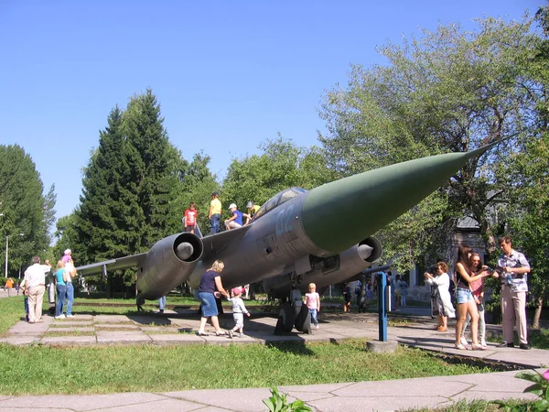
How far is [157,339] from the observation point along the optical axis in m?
9.11

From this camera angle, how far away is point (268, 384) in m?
6.05

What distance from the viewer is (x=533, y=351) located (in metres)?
8.38

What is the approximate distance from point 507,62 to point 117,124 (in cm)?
2752

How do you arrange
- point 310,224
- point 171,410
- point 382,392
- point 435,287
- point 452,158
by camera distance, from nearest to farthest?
1. point 171,410
2. point 382,392
3. point 452,158
4. point 310,224
5. point 435,287

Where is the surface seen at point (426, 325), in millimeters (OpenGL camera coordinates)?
(3913, -3067, -13523)

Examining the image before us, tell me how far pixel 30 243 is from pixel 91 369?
65.9 metres

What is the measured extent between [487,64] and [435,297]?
6998 mm

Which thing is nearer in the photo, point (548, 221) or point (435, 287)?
point (548, 221)

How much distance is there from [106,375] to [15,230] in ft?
205

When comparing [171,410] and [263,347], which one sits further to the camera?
[263,347]

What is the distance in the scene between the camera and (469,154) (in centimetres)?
604

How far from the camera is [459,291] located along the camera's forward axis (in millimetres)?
8836

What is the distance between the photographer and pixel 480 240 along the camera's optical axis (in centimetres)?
1723

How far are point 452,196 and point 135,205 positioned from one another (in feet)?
71.8

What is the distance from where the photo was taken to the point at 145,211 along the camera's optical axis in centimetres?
3353

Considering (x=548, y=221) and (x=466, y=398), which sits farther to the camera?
(x=548, y=221)

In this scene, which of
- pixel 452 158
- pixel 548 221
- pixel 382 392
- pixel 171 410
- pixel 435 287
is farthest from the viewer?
pixel 435 287

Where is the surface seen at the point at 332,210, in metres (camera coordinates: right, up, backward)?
(0.85, -0.06, -7.73)

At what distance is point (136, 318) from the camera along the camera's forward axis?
13828mm

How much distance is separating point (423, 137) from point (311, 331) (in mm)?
7955

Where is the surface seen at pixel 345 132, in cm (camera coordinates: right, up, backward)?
(250, 260, -1858)

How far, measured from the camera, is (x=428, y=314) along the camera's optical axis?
19516 millimetres
